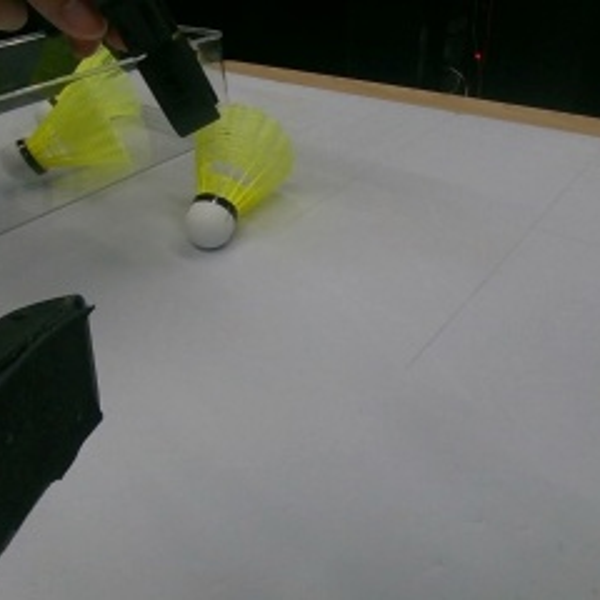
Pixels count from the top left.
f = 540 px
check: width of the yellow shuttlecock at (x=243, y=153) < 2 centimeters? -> Nope.
